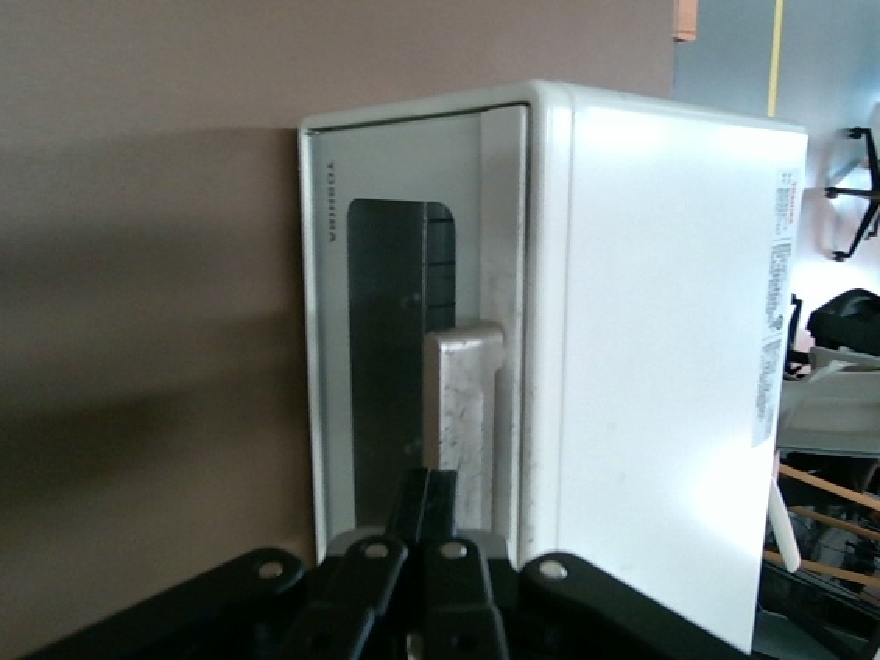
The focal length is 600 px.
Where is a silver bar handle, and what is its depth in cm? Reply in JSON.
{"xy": [464, 386], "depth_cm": 20.4}
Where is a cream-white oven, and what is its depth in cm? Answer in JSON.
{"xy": [658, 351], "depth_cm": 24.7}
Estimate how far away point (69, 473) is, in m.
0.29
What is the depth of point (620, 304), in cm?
22.6
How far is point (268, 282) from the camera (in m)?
0.35
